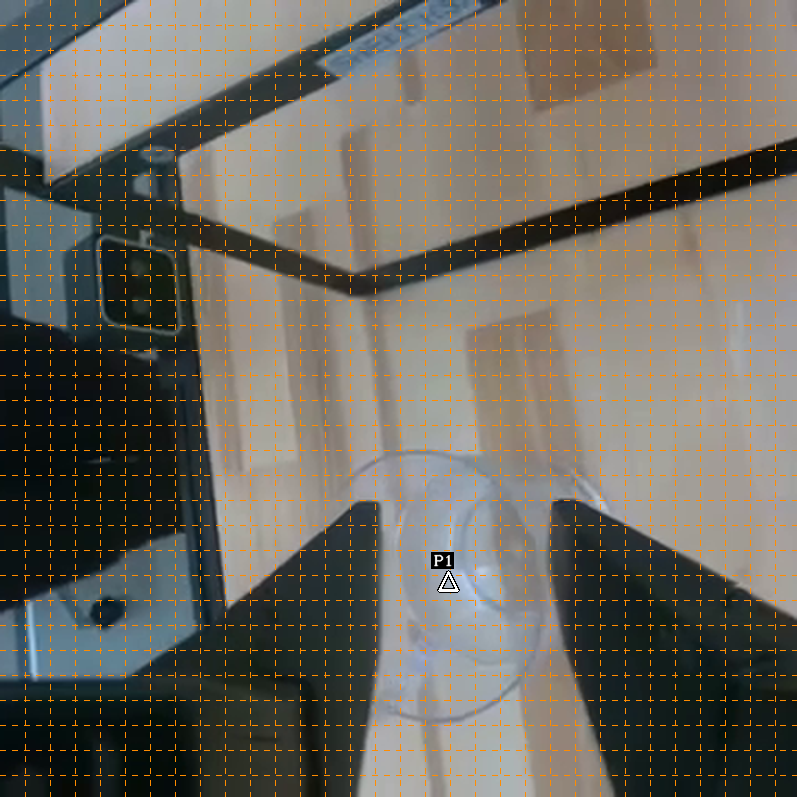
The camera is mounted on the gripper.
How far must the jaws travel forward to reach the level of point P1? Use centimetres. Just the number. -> 14
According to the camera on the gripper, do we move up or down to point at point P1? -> down
